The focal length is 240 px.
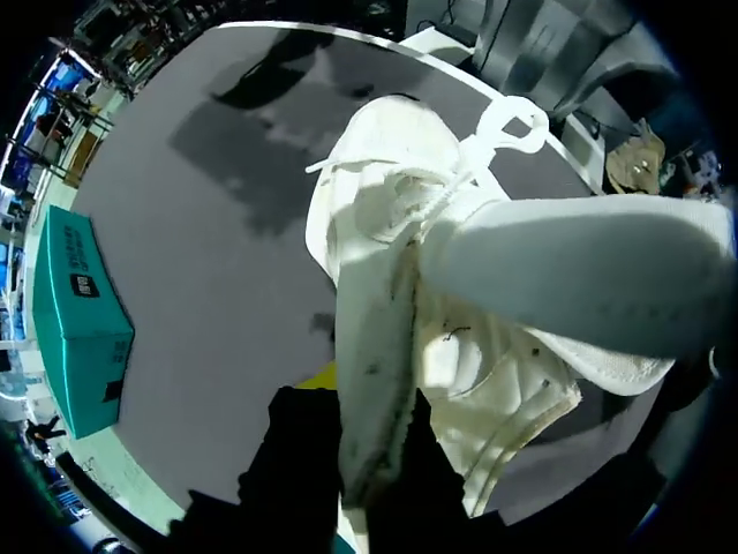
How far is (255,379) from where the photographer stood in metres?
0.236

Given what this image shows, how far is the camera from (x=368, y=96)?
10.28 inches

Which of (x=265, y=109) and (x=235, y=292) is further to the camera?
(x=265, y=109)

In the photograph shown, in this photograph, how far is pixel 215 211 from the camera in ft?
0.837

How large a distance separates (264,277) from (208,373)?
0.145 m

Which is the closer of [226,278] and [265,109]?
[226,278]

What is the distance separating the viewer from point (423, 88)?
0.261 m

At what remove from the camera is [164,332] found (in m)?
0.246

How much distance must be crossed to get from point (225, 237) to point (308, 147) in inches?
5.65

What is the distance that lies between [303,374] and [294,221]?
161mm

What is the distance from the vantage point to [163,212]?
26.1 cm

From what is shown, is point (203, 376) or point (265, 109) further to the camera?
point (265, 109)

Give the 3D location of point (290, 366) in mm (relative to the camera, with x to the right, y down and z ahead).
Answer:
(-74, 94, 236)

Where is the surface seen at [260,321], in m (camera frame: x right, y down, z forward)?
(-0.107, 0.048, 0.241)

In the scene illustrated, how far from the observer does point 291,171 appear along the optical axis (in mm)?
254

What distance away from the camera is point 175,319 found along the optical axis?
24.7 cm

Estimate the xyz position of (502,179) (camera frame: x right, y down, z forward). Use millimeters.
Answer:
(170, -116, 242)

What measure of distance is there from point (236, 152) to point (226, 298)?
0.187 metres

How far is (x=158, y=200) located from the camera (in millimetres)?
264

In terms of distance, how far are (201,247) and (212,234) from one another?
2.3 centimetres

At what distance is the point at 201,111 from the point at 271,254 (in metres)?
0.314
